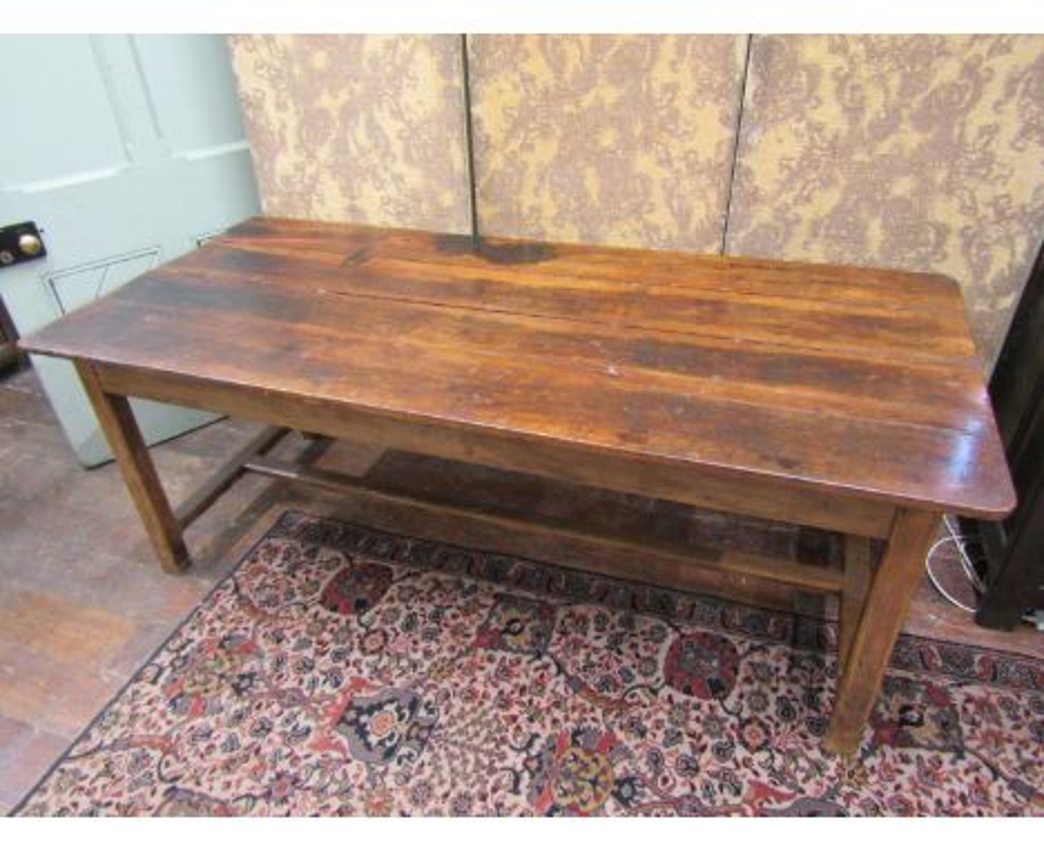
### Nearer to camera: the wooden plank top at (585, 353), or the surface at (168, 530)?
wooden plank top at (585, 353)

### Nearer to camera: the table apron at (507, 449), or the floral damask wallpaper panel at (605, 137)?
table apron

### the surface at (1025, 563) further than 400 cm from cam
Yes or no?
no

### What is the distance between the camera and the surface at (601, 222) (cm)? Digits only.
250.5

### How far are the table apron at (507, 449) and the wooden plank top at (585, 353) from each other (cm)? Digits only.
28.3

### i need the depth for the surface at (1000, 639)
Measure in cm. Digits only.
211.4

